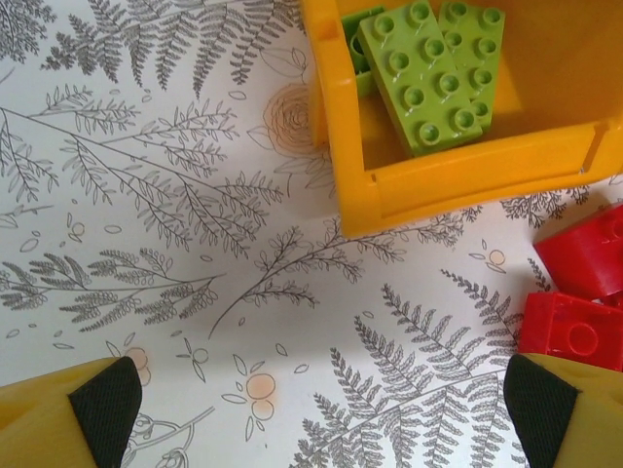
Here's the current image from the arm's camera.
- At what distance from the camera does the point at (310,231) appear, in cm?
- 18.2cm
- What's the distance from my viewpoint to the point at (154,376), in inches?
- 6.6in
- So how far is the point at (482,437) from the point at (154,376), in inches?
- 5.9in
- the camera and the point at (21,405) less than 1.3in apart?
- No
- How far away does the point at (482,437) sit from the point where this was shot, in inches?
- 6.6in
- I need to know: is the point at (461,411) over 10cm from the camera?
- Yes
